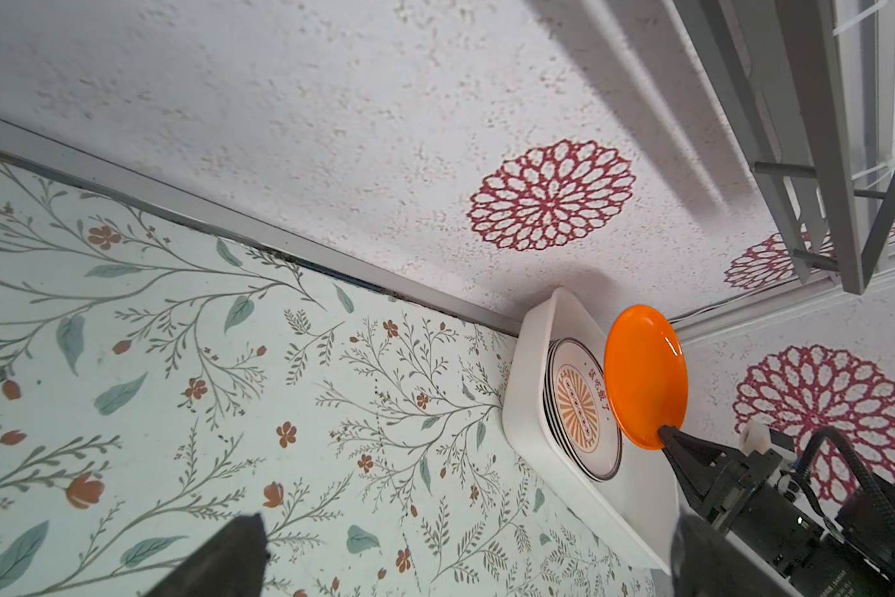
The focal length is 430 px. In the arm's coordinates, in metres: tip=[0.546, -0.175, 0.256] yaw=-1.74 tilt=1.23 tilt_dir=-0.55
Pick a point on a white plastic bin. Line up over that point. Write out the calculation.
White plastic bin: at (521, 391)
Where the gripper would land: (130, 584)
Gap right in the image ≈ 0.315 m
Gap up in the image ≈ 0.185 m
Image right, in the arm's axes = (cos(yaw), sin(yaw)) = (cos(-1.74), sin(-1.74)) = (-0.168, -0.986)
Image up, in the arm's axes = (-sin(yaw), cos(yaw)) = (0.986, -0.168)
Move = gap right × image right + gap up × image up = 0.315 × (-0.168, -0.986) + 0.185 × (0.986, -0.168) = (0.129, -0.342) m
Target = tip + move = (0.546, -0.175) + (0.129, -0.342) = (0.675, -0.517) m
Length of the move = √(0.129² + (-0.342)²) = 0.366 m
Already lined up (within 0.02 m)? 0.366 ≥ 0.02, so no
